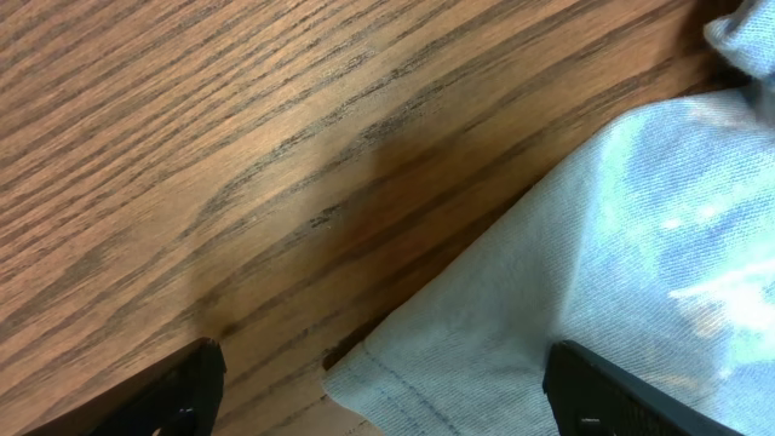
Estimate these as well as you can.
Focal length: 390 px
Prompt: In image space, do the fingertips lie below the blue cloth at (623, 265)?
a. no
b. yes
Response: b

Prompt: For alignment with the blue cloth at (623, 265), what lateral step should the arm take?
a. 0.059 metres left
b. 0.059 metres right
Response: b

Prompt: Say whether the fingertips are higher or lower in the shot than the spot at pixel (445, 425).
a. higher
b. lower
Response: a

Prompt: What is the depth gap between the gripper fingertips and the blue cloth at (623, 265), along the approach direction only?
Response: 0.012 metres

